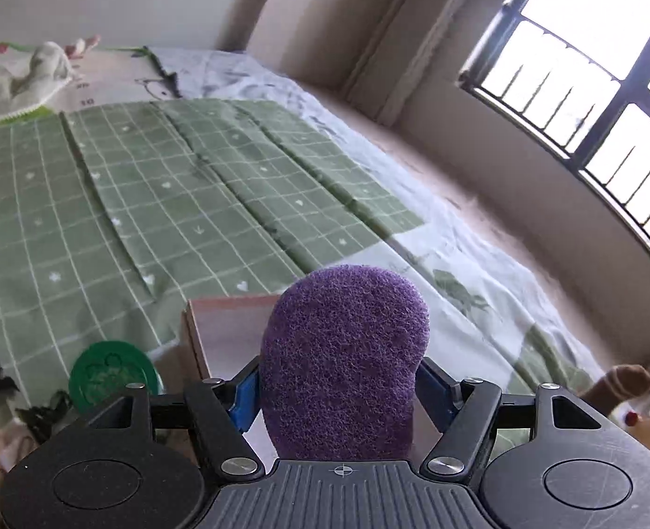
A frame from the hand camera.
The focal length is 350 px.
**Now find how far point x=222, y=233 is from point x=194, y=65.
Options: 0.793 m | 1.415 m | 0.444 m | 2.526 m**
0.793 m

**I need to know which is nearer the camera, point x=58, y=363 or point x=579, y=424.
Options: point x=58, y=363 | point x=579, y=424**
point x=579, y=424

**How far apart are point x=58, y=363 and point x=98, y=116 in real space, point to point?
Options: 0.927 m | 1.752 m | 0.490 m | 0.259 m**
0.490 m

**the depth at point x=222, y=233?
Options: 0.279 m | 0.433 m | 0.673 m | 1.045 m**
0.433 m

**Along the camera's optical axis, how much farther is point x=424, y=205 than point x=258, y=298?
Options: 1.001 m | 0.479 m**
0.479 m

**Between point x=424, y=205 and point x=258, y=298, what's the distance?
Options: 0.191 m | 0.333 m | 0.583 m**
0.583 m

